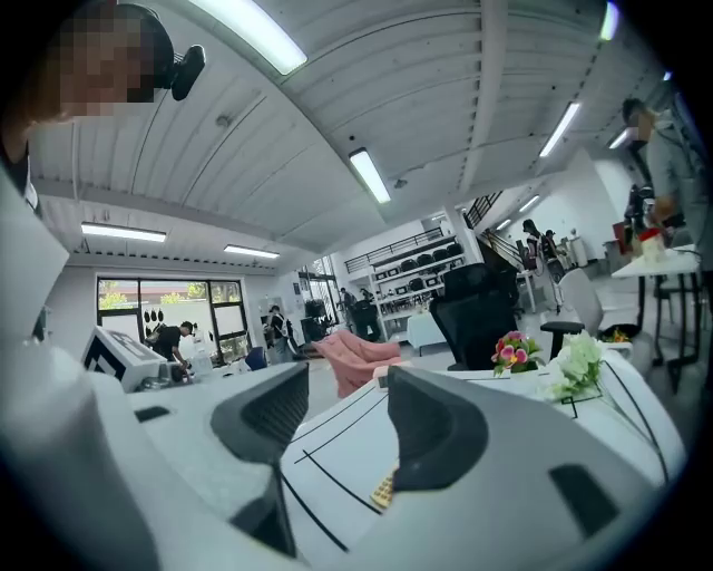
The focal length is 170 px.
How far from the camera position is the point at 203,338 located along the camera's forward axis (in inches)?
105.42

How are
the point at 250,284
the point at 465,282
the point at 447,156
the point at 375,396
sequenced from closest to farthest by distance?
the point at 375,396 < the point at 465,282 < the point at 447,156 < the point at 250,284

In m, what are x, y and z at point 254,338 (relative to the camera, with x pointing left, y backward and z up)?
(2.268, -3.641, -1.290)

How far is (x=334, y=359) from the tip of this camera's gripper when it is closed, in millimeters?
1379

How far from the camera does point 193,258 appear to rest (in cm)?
284.0

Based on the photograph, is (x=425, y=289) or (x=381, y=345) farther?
(x=425, y=289)

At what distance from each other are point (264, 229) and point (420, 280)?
123.66 inches

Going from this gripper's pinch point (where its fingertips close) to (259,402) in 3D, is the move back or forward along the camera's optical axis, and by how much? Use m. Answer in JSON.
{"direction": "back", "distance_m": 0.044}

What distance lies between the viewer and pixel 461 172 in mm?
2431

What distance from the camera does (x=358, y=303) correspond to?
308.2 cm

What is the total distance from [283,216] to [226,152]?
4.835ft

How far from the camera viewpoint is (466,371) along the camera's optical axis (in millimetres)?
443

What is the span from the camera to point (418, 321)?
242.0 centimetres

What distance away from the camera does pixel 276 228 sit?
9.712 feet

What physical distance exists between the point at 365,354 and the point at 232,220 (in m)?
2.801

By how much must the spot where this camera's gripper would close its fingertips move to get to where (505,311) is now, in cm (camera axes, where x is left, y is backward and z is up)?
(-86.2, -61.7, -9.5)

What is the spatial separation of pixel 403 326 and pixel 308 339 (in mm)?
2267

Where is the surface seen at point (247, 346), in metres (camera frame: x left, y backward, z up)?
(2.563, -3.763, -1.559)

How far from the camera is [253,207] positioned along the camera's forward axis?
224.8 cm

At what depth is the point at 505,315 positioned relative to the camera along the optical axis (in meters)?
0.719

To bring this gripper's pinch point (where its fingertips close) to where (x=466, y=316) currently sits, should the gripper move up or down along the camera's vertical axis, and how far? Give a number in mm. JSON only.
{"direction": "down", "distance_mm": 118}

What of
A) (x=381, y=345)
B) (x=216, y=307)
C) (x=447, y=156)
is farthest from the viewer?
(x=216, y=307)

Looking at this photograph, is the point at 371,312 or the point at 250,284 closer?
the point at 371,312

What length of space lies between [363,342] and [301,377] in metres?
1.773

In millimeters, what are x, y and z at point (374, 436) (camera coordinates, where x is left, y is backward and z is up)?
(-59, -309, -350)

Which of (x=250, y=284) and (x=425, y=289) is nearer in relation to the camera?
(x=425, y=289)

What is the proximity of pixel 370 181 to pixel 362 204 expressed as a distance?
3.125 feet
